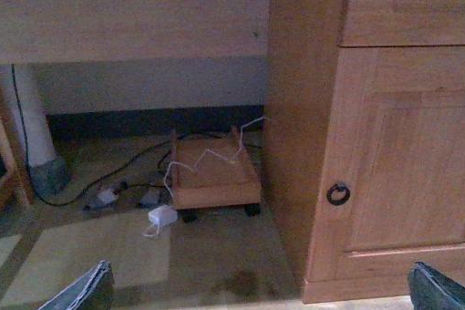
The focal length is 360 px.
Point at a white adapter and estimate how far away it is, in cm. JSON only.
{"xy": [161, 216], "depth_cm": 105.0}
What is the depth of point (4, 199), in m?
1.003
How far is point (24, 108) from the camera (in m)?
1.048
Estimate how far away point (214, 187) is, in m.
1.016
